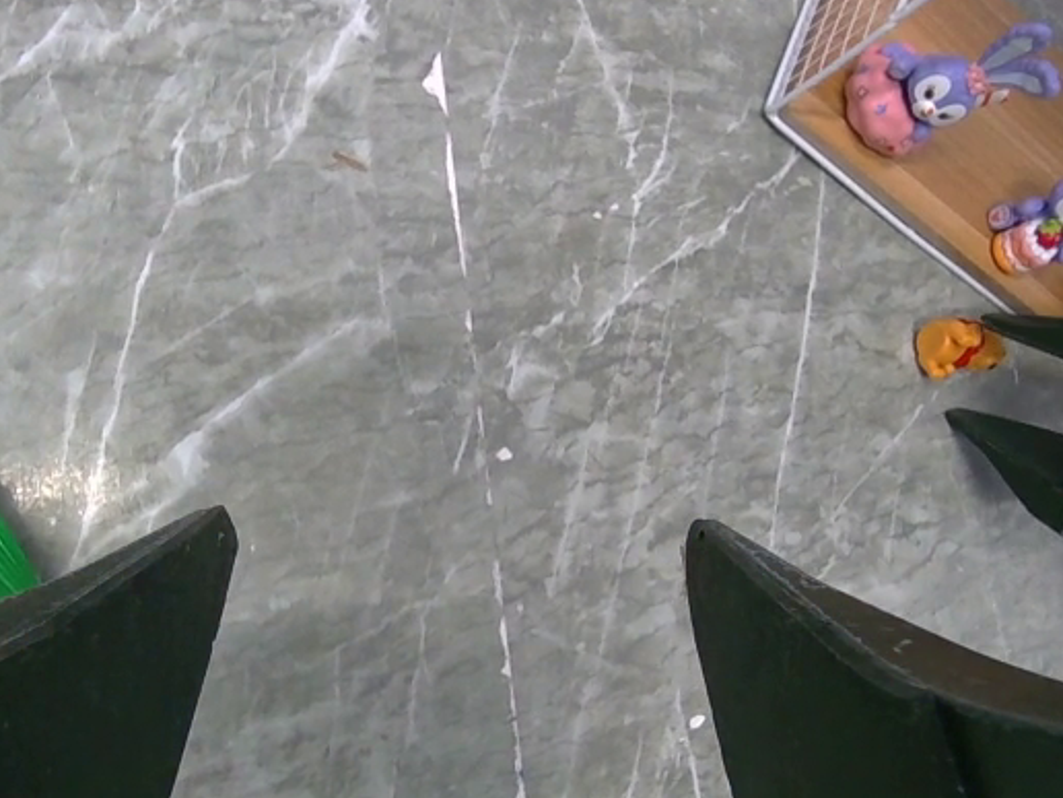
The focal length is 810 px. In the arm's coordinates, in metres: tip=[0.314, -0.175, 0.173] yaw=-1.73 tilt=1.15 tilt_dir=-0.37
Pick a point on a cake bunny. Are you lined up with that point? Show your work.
Cake bunny: at (1041, 229)
Where the gripper would land, going straight down: (295, 572)
Error right in the image: about 0.374 m
Error up in the image: about 0.189 m
Image right, in the arm's axes = (cos(yaw), sin(yaw)) = (cos(-1.73), sin(-1.73)) = (-0.159, -0.987)
Image up, in the arm's axes = (-sin(yaw), cos(yaw)) = (0.987, -0.159)
Move = error right * image right + error up * image up = 0.374 * (-0.159, -0.987) + 0.189 * (0.987, -0.159) = (0.127, -0.399) m
New position = tip + move = (0.314, -0.175) + (0.127, -0.399) = (0.441, -0.574) m
Distance to move = sqrt(0.127^2 + (-0.399)^2) = 0.419 m
Lined up (within 0.02 m)? 0.419 >= 0.02, so no
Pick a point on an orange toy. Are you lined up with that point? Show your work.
Orange toy: at (950, 343)
Where the gripper would land, going straight down: (295, 572)
Error right in the image: about 0.322 m
Error up in the image: about 0.124 m
Image right, in the arm's axes = (cos(yaw), sin(yaw)) = (cos(-1.73), sin(-1.73)) = (-0.159, -0.987)
Image up, in the arm's axes = (-sin(yaw), cos(yaw)) = (0.987, -0.159)
Move = error right * image right + error up * image up = 0.322 * (-0.159, -0.987) + 0.124 * (0.987, -0.159) = (0.071, -0.338) m
New position = tip + move = (0.314, -0.175) + (0.071, -0.338) = (0.385, -0.513) m
Distance to move = sqrt(0.071^2 + (-0.338)^2) = 0.345 m
Lined up (within 0.02 m)? 0.345 >= 0.02, so no
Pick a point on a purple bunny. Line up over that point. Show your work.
Purple bunny: at (946, 85)
Where the gripper would land, going straight down: (295, 572)
Error right in the image: about 0.276 m
Error up in the image: about 0.231 m
Image right, in the arm's axes = (cos(yaw), sin(yaw)) = (cos(-1.73), sin(-1.73)) = (-0.159, -0.987)
Image up, in the arm's axes = (-sin(yaw), cos(yaw)) = (0.987, -0.159)
Move = error right * image right + error up * image up = 0.276 * (-0.159, -0.987) + 0.231 * (0.987, -0.159) = (0.184, -0.309) m
New position = tip + move = (0.314, -0.175) + (0.184, -0.309) = (0.498, -0.484) m
Distance to move = sqrt(0.184^2 + (-0.309)^2) = 0.360 m
Lined up before the move (within 0.02 m)? 0.360 >= 0.02, so no
